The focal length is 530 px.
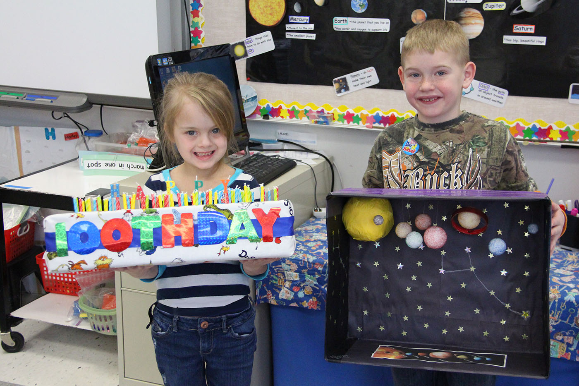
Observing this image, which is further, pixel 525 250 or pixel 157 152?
pixel 157 152

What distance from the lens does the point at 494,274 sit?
42.3 inches

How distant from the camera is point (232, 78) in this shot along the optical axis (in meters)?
1.73

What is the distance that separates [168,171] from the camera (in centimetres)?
115

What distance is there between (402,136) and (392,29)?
659mm

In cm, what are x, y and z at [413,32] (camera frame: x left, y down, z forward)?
(-28, -36, 119)

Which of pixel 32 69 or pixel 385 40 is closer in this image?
pixel 385 40

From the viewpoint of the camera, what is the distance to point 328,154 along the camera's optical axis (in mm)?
1980

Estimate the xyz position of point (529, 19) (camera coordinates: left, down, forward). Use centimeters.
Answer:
(-74, -53, 163)

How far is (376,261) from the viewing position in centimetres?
113

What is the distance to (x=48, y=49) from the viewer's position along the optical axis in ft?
7.04

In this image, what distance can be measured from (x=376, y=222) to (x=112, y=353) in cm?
143

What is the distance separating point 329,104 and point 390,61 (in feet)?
0.85

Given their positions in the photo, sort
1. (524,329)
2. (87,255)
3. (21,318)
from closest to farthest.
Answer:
(87,255), (524,329), (21,318)

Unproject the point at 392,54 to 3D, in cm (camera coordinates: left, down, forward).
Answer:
(-35, -47, 180)

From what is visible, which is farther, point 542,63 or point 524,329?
point 542,63

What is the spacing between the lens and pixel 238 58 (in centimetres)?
199

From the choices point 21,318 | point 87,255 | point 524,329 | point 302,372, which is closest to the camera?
point 87,255

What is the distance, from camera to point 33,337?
7.00 feet

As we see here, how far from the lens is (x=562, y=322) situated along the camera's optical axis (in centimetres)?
127

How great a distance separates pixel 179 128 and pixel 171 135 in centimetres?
5

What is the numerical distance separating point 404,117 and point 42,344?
1627mm

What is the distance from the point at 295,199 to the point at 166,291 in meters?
0.65
